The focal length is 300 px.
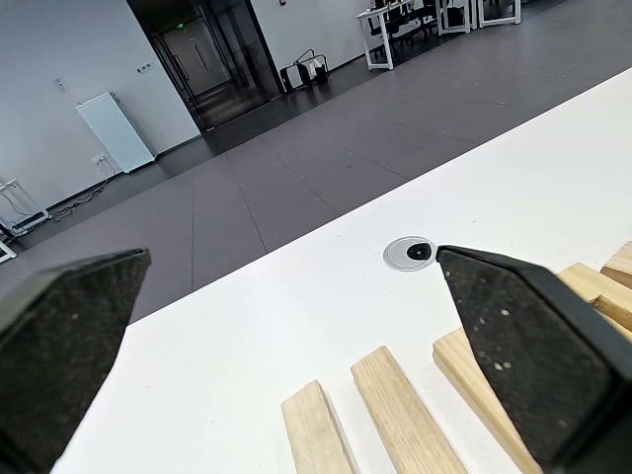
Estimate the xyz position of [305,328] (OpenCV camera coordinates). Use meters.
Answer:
(-0.008, 0.091, 0.341)

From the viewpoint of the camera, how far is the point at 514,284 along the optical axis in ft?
0.208

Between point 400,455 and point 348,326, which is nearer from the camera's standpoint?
point 400,455

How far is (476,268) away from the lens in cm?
7.6

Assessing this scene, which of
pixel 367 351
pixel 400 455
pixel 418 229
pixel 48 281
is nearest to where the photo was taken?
pixel 48 281

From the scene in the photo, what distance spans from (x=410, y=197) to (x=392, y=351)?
0.915 ft

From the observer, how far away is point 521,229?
344 mm

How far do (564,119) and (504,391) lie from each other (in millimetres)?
612

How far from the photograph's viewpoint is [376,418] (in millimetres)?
222

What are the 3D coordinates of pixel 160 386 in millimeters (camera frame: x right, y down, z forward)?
(-179, 163, 353)

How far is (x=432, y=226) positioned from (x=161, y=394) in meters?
0.391

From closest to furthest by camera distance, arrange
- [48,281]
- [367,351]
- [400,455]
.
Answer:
1. [48,281]
2. [400,455]
3. [367,351]

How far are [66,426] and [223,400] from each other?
0.897 ft

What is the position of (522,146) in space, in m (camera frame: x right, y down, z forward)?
(0.334, -0.161, 0.474)

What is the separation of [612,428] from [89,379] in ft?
0.328

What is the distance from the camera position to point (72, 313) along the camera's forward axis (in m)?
0.064

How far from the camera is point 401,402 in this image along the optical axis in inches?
8.77

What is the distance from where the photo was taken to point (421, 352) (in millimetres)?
268

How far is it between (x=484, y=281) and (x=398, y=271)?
29.4 centimetres

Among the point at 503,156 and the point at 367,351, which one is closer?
the point at 367,351

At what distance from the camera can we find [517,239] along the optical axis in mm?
334

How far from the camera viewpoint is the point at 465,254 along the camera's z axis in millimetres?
82

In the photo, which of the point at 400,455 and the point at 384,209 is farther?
the point at 384,209
